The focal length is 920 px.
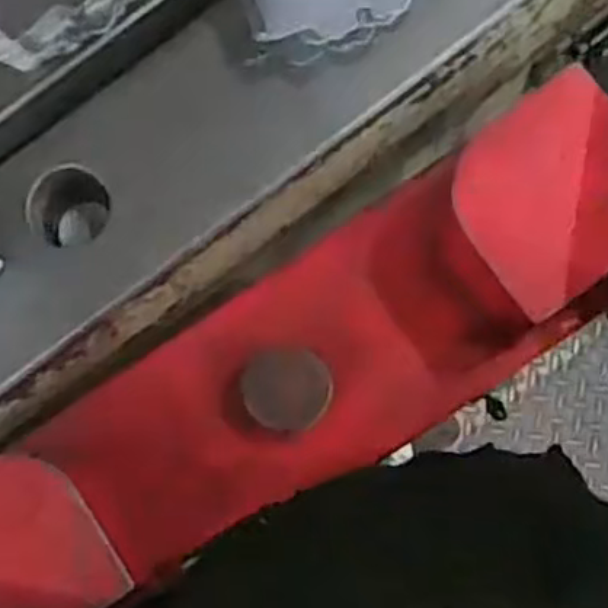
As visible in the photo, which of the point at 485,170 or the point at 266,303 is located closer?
the point at 485,170

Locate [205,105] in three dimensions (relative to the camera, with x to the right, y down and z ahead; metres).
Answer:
(-0.063, -0.127, 0.605)

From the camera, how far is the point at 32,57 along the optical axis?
22.97 inches

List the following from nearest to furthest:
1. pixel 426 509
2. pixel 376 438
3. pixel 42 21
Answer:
1. pixel 426 509
2. pixel 42 21
3. pixel 376 438

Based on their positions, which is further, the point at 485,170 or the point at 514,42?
the point at 514,42

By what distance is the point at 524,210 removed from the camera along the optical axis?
1.912 feet

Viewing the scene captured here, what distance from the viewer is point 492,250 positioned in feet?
1.929

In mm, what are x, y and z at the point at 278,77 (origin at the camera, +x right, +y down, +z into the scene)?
(-16, -141, 594)

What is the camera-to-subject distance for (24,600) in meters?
0.541

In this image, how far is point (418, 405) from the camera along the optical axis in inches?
26.52

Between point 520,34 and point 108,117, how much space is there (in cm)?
28.4

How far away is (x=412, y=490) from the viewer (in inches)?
15.68

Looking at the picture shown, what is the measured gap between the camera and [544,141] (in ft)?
1.904

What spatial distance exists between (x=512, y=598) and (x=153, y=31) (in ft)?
1.448

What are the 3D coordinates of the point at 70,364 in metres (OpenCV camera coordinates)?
(-0.154, 0.040, 0.605)

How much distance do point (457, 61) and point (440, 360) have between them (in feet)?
0.665

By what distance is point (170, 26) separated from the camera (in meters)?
0.600

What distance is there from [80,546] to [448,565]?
0.305 m

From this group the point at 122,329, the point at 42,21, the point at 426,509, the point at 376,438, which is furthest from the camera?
the point at 376,438

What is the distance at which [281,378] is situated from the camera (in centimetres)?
60.9

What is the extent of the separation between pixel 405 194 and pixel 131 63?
0.200 metres

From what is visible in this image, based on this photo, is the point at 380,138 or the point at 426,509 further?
the point at 380,138

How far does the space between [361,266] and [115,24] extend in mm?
227
